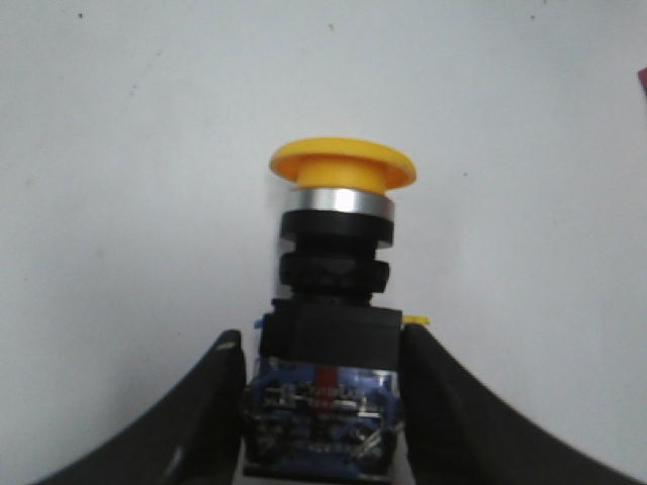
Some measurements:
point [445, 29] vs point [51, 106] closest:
Point [51, 106].
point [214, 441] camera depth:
97 mm.
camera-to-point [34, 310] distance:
136 mm.
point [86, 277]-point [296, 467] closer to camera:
Point [296, 467].
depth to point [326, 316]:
120 mm.
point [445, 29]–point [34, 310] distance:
151 mm.
